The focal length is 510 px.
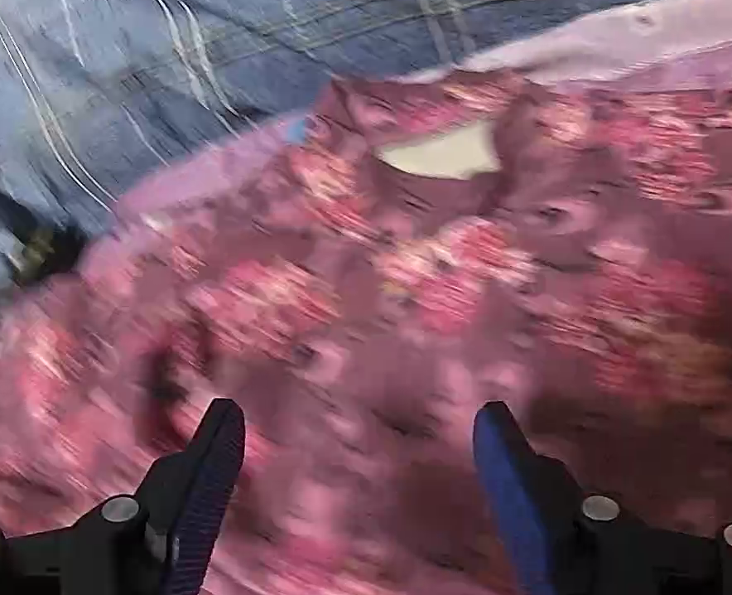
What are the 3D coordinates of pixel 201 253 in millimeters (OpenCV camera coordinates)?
(-87, -23, 260)

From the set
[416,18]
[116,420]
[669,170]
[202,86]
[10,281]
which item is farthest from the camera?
[10,281]

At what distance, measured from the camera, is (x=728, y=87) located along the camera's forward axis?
7.40 inches

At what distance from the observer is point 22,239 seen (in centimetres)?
35.3

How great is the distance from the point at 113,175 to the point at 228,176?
0.132 meters

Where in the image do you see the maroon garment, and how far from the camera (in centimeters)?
(509,307), 16.2 centimeters

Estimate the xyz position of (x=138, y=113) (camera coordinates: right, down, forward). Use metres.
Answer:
(-0.154, -0.124, 0.305)

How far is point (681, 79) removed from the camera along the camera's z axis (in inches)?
7.91

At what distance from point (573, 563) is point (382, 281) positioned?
141mm

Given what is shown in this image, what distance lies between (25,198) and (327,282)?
32.0 centimetres

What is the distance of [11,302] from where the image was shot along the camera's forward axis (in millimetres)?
336

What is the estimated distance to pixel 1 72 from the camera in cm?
29.9

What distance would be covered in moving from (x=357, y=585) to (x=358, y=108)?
218 mm

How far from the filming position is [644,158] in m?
0.164

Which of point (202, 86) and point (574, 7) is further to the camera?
point (202, 86)

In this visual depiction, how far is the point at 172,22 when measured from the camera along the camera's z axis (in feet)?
0.861

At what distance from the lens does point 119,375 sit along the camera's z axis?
0.766 feet

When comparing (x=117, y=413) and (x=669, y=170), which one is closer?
(x=669, y=170)
